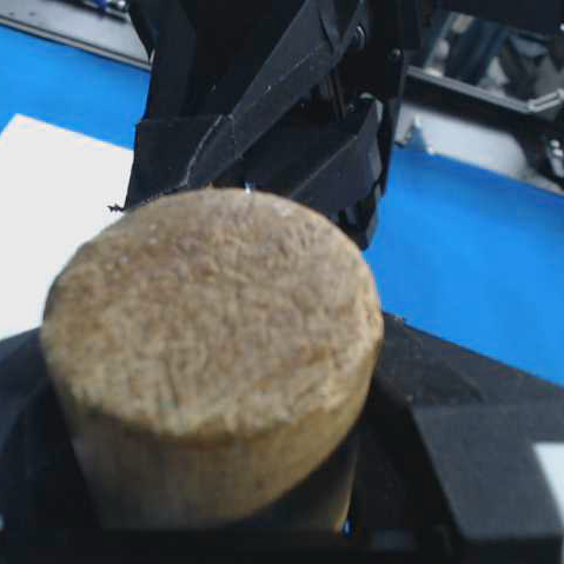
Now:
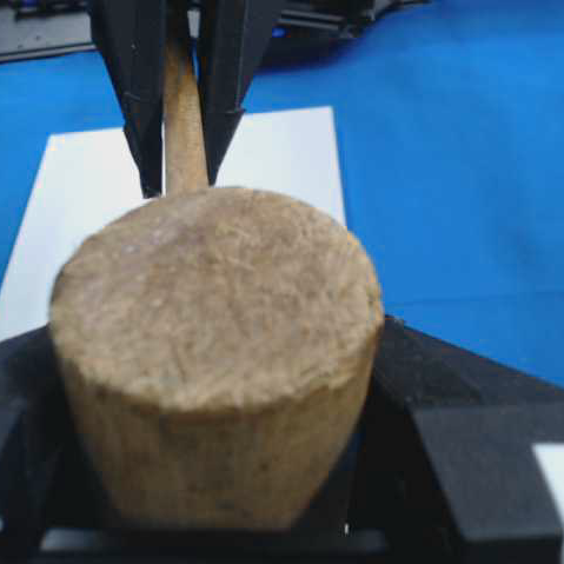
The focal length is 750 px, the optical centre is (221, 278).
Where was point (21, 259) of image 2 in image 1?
out of view
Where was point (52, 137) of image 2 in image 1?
[17, 115]
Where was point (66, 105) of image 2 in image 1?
[40, 92]
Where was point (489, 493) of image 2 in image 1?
on the gripper
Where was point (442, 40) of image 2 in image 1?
[405, 183]
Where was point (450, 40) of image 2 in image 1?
[412, 186]
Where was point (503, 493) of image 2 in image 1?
on the gripper
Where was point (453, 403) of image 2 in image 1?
on the gripper
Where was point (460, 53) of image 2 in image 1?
[418, 202]
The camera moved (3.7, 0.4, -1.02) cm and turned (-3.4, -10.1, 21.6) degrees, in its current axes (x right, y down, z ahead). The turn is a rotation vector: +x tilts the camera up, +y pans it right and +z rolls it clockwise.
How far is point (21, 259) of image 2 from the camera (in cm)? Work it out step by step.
Match in image 1: out of view, so can't triangulate
Estimated depth ≈ 50.3 cm
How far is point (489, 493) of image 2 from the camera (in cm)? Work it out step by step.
Match in image 1: it moves with the camera, so can't triangulate
Estimated depth ≈ 9.0 cm
